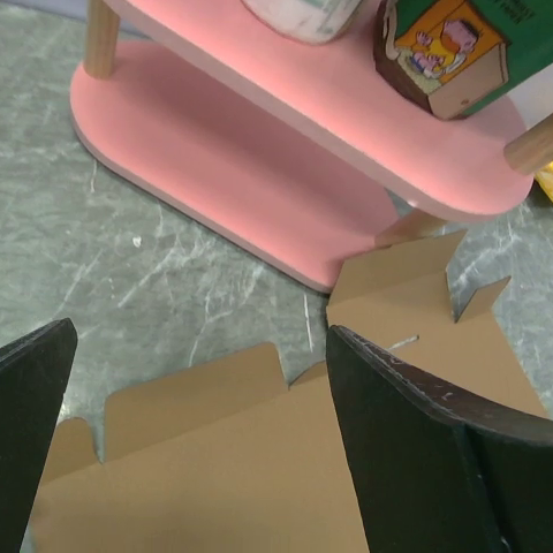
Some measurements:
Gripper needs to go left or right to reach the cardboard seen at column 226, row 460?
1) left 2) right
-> 2
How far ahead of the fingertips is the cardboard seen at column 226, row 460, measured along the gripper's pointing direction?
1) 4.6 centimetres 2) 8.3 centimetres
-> 1
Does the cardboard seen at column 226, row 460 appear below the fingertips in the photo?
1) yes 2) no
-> 1
